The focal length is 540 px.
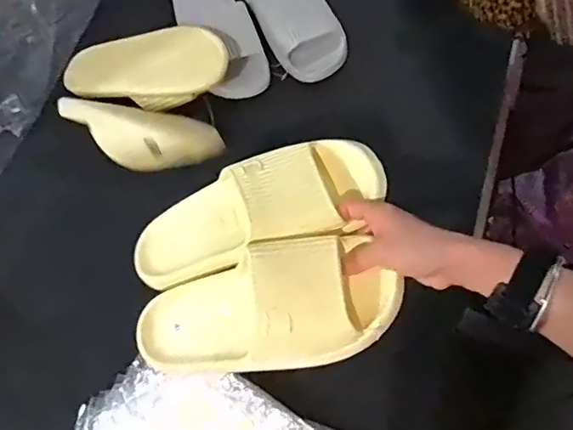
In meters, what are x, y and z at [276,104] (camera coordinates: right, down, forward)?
(-0.014, -0.159, 0.780)

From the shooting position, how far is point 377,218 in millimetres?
472

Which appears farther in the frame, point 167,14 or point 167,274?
point 167,14

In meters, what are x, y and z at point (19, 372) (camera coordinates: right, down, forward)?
(-0.301, 0.177, 0.609)

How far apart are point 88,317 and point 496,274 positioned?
494 millimetres

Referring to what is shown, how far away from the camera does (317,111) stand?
0.794m

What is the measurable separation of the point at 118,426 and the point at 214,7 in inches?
22.65

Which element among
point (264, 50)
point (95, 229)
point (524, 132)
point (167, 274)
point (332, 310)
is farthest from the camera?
point (524, 132)

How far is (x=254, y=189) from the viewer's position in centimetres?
50.0

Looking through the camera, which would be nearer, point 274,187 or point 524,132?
point 274,187

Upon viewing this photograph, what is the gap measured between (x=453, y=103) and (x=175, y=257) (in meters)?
0.438

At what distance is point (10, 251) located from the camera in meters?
0.663

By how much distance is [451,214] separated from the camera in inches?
30.07

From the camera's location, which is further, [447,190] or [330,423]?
[447,190]

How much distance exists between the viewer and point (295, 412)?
0.545m

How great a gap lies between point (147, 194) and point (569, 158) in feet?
2.155

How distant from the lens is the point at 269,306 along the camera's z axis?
0.455 metres

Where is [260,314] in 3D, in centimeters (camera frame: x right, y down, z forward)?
(-2.2, 8.3, 45.5)

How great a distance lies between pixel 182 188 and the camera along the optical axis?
77.2cm

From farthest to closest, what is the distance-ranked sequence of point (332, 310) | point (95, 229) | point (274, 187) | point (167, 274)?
1. point (95, 229)
2. point (167, 274)
3. point (274, 187)
4. point (332, 310)

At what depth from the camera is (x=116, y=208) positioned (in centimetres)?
73.8

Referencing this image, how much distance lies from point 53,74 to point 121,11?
141 mm

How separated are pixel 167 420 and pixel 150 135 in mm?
298
